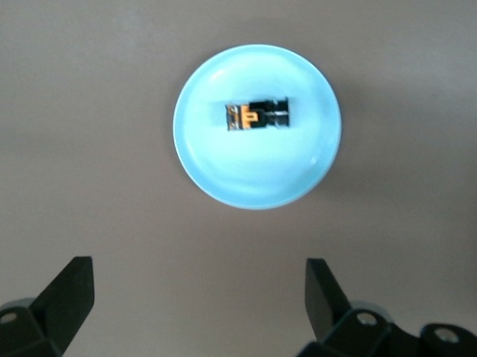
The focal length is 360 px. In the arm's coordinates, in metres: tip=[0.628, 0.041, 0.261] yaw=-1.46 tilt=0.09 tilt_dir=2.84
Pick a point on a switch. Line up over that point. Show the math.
Switch: pixel (257, 114)
Spot straight below the gripper: (221, 156)
Offset right in the image ≈ 0.041 m
Offset up in the image ≈ 0.053 m
Image right, in the arm's axes = (cos(yaw), sin(yaw)) = (cos(-1.46), sin(-1.46)) = (0.111, -0.994)
Image up, in the arm's axes = (-sin(yaw), cos(yaw)) = (0.994, 0.111)
Move = offset right × image right + offset up × image up = 0.041 × (0.111, -0.994) + 0.053 × (0.994, 0.111) = (0.057, -0.035) m
Target = tip + move = (0.628, 0.041) + (0.057, -0.035) = (0.685, 0.006) m
Distance to move = √(0.057² + (-0.035)²) = 0.067 m
Already lined up (within 0.02 m)? 0.067 ≥ 0.02, so no
